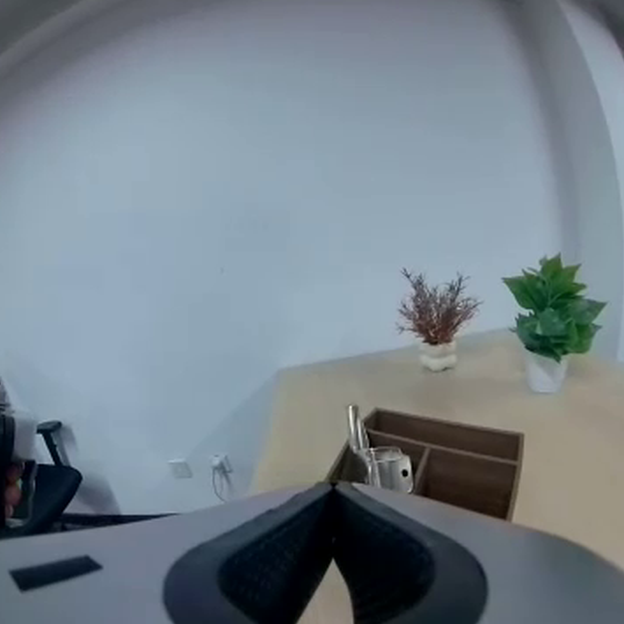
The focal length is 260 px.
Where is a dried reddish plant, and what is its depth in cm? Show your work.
Location: (435, 310)
Edges: (436, 344), (440, 286)
Apparent span = √((440 − 436)² + (344 − 286)²) = 58 px
Physical span ≈ 15.9 cm
Distance = focal length × physical span / apparent span = 260 × 15.9 / 58 = 71.3 cm
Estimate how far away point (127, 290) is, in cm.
79.8
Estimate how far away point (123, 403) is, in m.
0.901
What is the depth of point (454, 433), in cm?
29.7
